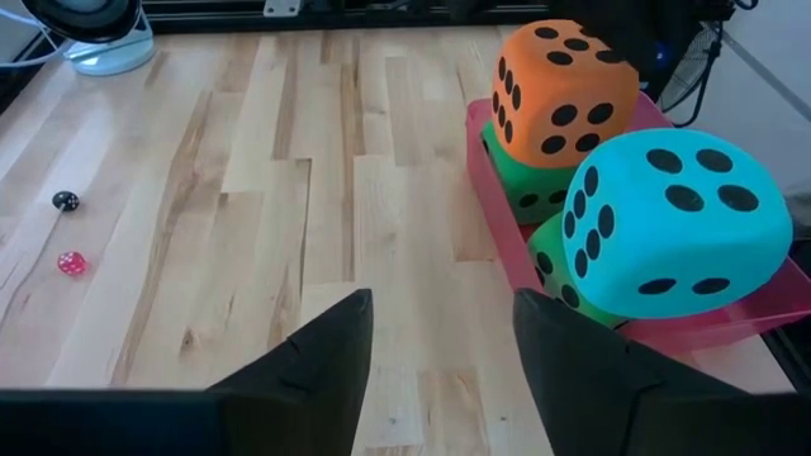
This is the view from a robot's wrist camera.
Is the orange die seen at (564, 82) lost if only the right half of the frame is kept? -> no
Rotating the image by a full turn, which half holds the small blue die seen at (677, 219), left or right? -> right
To find the green die seen at (545, 242) in a copy of this photo flipped top-to-bottom, should you look on the right or left? -> right
Suppose the picture is rotated 180 degrees. Which side of the gripper would the orange die seen at (564, 82) then be on, right or left? -> left
Would 'it's to the right of the green die seen at (545, 242)' be a correct hint for locating the small blue die seen at (677, 219) in this photo? -> yes
If detections are sorted by top-left-origin y in ascending order, which comes first, the green die seen at (545, 242) or the orange die seen at (564, 82)? -> the orange die
